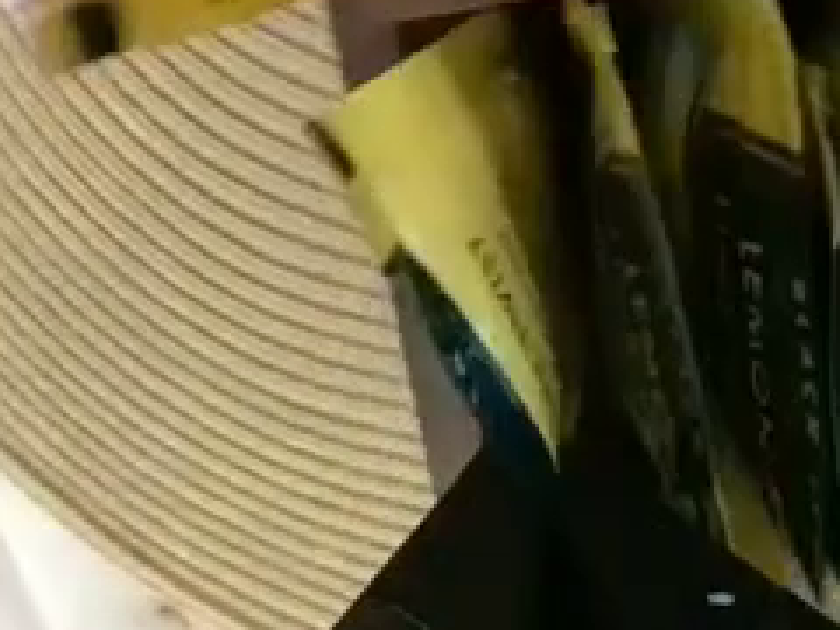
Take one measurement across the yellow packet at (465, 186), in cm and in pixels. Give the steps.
Actual size ≈ 3.3 cm
Endpoints: (403, 62), (576, 406)
Size in pixels = √((576 - 403)² + (406 - 62)²) = 385 px
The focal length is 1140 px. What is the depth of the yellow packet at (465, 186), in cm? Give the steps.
Distance from the camera = focal length × actual size / size in pixels = 1140 × 3.3 / 385 = 9.8 cm
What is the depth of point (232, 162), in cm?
19.6
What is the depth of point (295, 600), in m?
0.23
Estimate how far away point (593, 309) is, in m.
0.10
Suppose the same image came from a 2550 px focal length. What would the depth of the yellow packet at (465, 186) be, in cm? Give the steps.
Distance from the camera = focal length × actual size / size in pixels = 2550 × 3.3 / 385 = 21.9 cm
